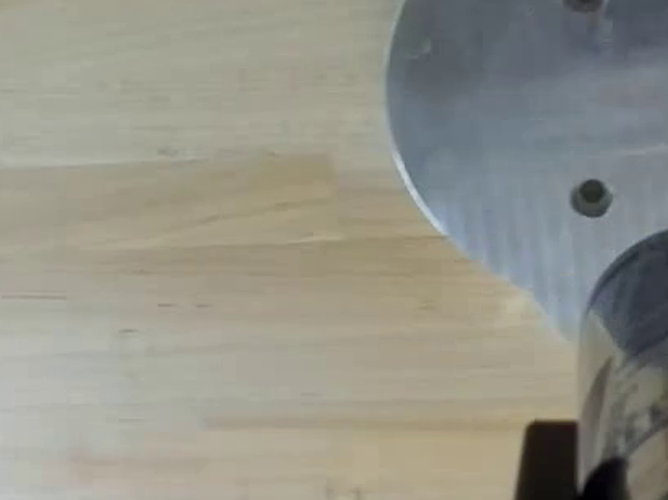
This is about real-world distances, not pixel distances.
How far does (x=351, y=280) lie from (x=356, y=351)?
0.097 ft

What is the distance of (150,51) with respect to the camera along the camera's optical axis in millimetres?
461

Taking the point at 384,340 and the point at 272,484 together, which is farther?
the point at 272,484

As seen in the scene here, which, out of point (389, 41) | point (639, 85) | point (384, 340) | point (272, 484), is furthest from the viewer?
point (272, 484)

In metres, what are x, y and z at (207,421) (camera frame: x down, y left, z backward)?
(0.071, 0.051, -0.498)

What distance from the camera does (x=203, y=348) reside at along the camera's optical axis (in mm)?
489

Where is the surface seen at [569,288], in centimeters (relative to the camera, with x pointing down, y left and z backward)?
(1.4, -8.5, -42.6)

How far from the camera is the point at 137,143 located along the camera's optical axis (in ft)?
1.55

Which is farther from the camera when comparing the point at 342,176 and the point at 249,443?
the point at 249,443

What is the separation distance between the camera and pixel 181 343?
49.1cm

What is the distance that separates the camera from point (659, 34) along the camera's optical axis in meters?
0.39

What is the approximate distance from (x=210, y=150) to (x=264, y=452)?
0.12m

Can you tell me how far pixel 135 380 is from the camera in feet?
1.64

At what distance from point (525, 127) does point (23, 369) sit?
0.23m

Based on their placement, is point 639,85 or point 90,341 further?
point 90,341

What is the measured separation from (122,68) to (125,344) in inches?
4.31

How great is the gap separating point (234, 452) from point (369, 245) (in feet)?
0.35

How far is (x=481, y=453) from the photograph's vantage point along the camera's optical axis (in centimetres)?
47.2

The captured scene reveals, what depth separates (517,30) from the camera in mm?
406

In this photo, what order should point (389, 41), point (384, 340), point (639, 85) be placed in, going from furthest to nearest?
point (384, 340) > point (389, 41) > point (639, 85)

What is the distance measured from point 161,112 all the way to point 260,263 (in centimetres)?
6.6

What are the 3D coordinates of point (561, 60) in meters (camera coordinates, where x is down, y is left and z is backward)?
(-0.065, -0.078, -0.405)

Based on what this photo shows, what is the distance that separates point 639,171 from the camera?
40.8 cm
